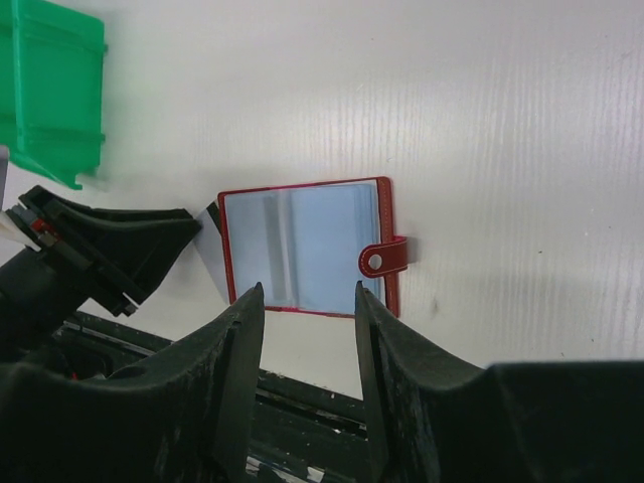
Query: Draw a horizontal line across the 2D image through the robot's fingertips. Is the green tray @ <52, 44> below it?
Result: no
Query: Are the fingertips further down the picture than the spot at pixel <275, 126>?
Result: yes
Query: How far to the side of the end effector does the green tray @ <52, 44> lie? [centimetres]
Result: left 23.9 cm
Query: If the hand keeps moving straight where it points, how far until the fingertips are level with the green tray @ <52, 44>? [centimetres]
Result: 28.7 cm
